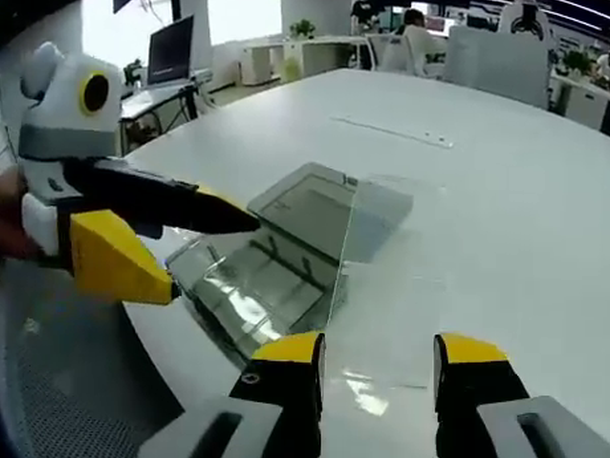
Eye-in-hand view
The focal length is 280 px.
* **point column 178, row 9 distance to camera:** 0.71 m
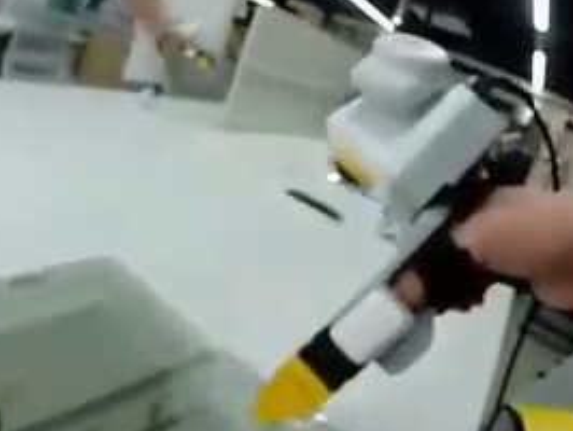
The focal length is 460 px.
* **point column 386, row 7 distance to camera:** 5.09 m
